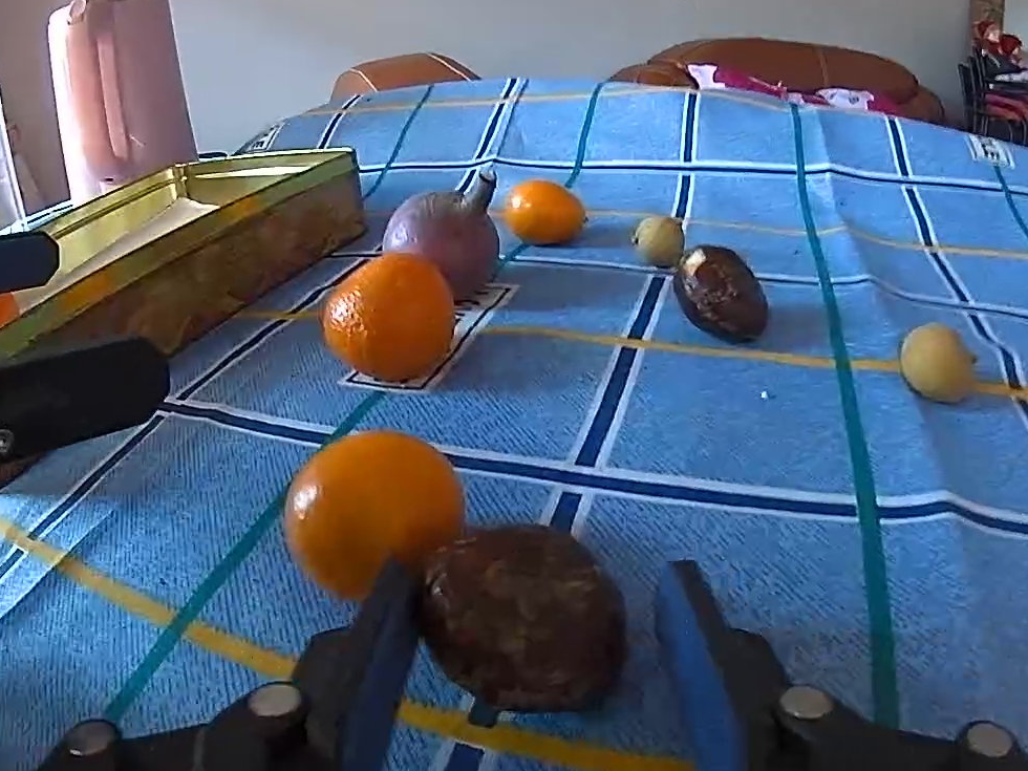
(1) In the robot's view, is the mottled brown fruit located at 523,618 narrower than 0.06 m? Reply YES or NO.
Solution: YES.
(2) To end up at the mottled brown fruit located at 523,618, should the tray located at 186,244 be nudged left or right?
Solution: Right.
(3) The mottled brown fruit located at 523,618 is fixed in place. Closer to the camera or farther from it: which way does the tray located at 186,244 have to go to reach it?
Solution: Closer.
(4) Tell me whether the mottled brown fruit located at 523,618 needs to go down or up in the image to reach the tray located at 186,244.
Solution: Up.
